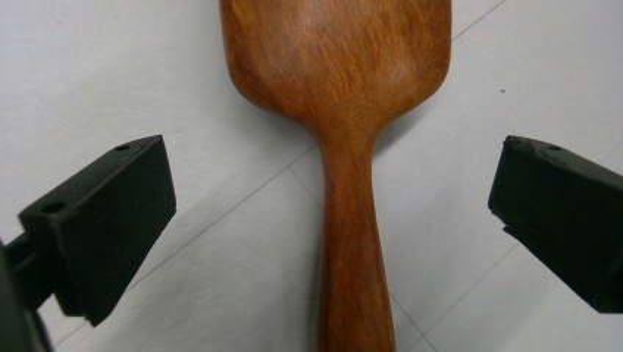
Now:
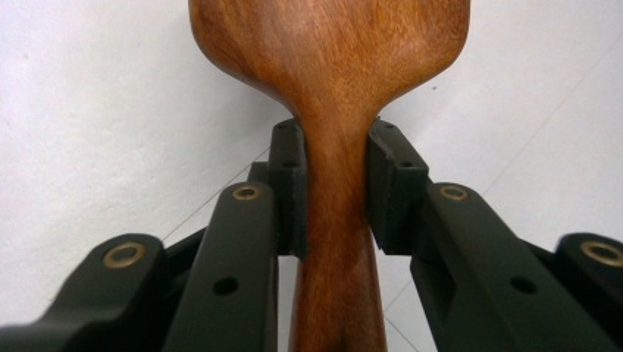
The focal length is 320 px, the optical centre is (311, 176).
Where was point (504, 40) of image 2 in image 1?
[587, 40]
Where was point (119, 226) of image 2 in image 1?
hidden
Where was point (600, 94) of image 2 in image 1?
out of view
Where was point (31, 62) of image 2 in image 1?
[67, 30]
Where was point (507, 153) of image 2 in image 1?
hidden
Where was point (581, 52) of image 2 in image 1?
out of view
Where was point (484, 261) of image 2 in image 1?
on the gripper
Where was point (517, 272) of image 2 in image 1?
on the gripper
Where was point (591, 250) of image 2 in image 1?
on the gripper
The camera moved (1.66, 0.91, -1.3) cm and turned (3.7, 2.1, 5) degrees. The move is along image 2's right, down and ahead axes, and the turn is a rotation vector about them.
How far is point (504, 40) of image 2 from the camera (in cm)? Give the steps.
Same point in image 1: (587, 40)
Lens distortion: small
With the camera's turn undone = (587, 40) rotated by (-3.7, -2.1, -5) degrees = (549, 46)
Disparity in x = 549 - 504 = 45 px
Pixels from centre = 549 - 311 = 238 px
Depth = (focal length × move right - pixels from centre × move ahead) / disparity = (320 × 1.66 - 238 × (-1.3)) / 45 = (531.2 - (-309.4)) / 45 = 840.6 / 45 = 18.7 cm
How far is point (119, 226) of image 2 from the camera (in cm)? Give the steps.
Same point in image 1: hidden, so can't triangulate
Estimated depth ≈ 13.9 cm
